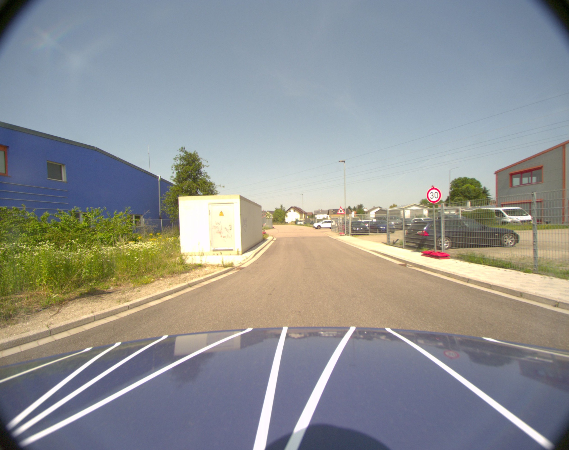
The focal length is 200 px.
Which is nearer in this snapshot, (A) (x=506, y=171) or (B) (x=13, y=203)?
(B) (x=13, y=203)

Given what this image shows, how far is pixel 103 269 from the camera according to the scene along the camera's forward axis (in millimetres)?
5903

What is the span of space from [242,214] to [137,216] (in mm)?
15756

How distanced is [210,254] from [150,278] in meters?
3.49

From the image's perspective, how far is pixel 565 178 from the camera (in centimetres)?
1768

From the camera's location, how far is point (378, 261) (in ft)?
27.9

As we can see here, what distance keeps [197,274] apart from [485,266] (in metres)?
9.28

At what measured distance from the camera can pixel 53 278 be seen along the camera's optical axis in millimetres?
4769

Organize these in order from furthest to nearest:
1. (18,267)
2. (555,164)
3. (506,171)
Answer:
(506,171) > (555,164) > (18,267)

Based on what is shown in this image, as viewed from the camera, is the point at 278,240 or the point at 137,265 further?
the point at 278,240

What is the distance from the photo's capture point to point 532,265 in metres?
6.21

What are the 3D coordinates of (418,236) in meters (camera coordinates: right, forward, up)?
(6.05, 9.09, -0.44)

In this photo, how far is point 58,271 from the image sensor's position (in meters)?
4.75

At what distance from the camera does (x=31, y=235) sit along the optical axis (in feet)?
28.0

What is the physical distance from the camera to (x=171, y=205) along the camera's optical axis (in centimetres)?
2110

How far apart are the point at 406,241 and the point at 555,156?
21.8 meters

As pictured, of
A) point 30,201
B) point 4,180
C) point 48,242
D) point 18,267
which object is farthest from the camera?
point 30,201

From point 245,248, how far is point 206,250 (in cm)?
190

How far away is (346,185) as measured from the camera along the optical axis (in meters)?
20.2

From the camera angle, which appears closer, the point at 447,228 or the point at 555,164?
the point at 447,228

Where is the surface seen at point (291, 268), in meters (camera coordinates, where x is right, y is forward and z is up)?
(0.24, 7.60, -1.57)

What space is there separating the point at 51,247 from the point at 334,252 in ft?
40.4

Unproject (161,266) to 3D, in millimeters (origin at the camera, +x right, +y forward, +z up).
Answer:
(-4327, 6947, -1354)
